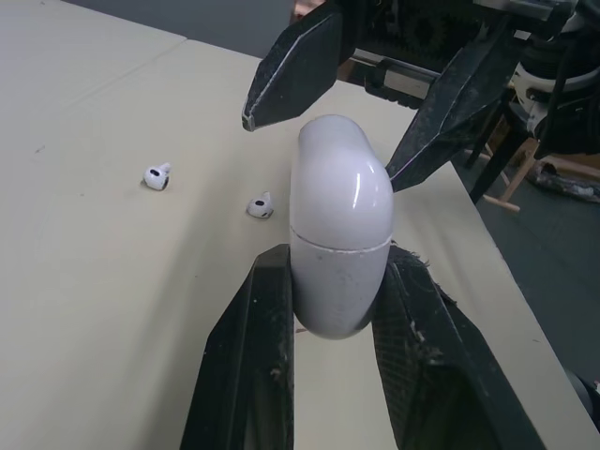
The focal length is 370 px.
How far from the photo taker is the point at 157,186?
0.235 metres

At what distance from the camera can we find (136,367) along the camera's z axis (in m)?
0.145

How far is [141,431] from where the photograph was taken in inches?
5.02

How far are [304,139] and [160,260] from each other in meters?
0.138

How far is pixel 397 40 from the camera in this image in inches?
5.20

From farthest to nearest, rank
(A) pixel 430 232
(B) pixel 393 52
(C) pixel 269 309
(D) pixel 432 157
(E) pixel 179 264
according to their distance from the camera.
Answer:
(A) pixel 430 232, (E) pixel 179 264, (B) pixel 393 52, (D) pixel 432 157, (C) pixel 269 309

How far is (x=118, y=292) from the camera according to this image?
172 mm

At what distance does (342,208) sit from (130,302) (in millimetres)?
138

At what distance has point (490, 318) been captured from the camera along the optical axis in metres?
0.210

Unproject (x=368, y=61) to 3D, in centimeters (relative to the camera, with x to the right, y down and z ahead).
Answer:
(2.6, -6.2, 14.0)

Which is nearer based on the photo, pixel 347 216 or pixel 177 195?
pixel 347 216

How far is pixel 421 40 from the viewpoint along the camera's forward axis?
129 millimetres

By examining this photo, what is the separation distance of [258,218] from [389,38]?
0.441 feet

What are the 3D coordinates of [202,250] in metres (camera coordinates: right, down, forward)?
(-0.054, 0.015, 0.204)

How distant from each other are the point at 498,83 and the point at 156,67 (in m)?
0.415

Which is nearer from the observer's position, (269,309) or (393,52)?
(269,309)

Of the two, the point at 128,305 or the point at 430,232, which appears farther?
the point at 430,232

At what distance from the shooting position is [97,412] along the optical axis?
129 millimetres

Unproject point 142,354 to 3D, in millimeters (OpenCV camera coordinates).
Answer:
(-64, 53, 150)

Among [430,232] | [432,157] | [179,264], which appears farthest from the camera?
[430,232]

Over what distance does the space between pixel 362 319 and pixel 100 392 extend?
112 mm

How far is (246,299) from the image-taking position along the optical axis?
68mm

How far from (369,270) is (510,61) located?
8.5 centimetres
